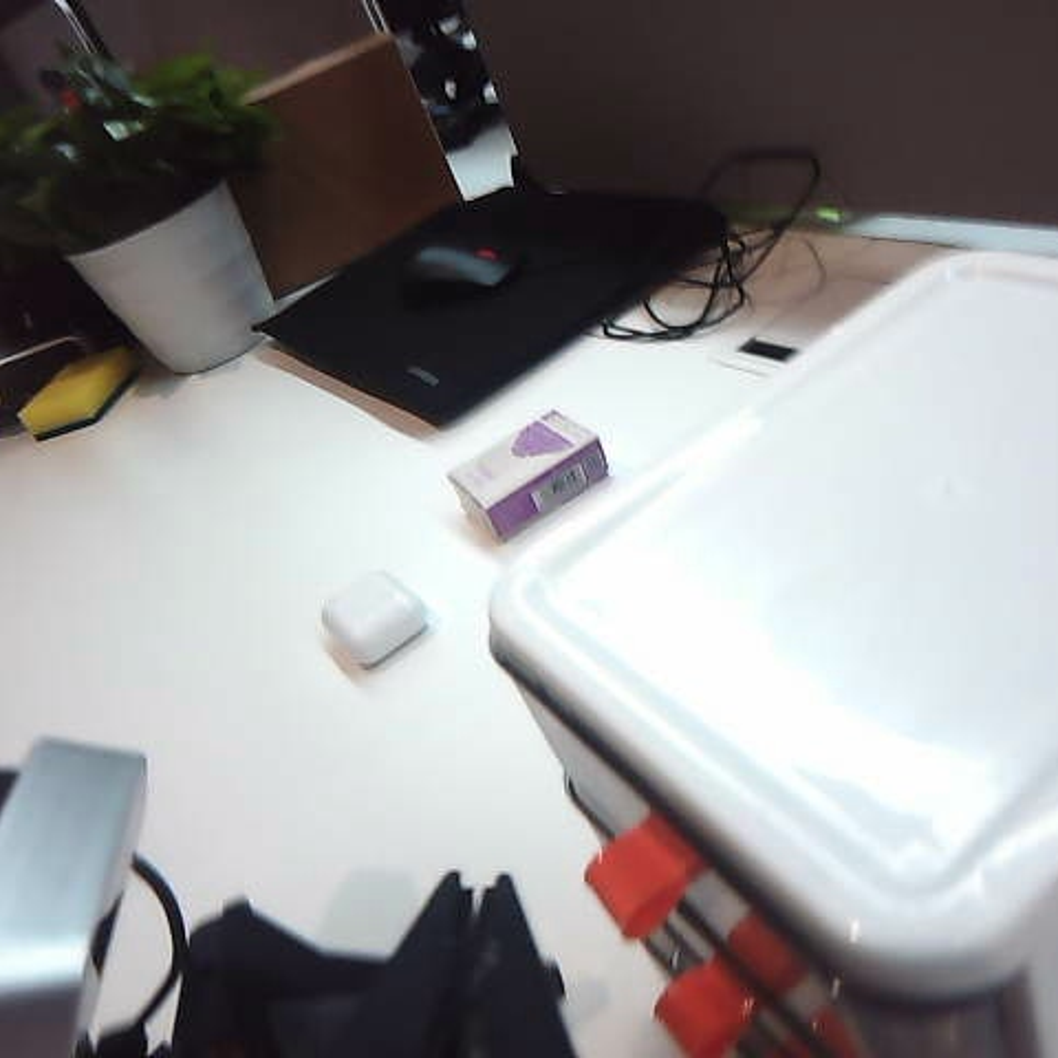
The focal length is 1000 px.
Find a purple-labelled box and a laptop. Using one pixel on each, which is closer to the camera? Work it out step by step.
Purple-labelled box: pixel (530, 477), depth ≈ 52.1 cm
Laptop: pixel (499, 289), depth ≈ 75.7 cm
Compare the depths: 52.1 < 75.7
Closer: purple-labelled box
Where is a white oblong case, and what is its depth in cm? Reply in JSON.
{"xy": [375, 618], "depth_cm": 48.2}
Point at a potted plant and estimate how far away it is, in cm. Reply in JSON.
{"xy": [164, 243], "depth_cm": 84.8}
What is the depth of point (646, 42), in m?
0.693
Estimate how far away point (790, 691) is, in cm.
17.5
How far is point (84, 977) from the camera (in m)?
0.158
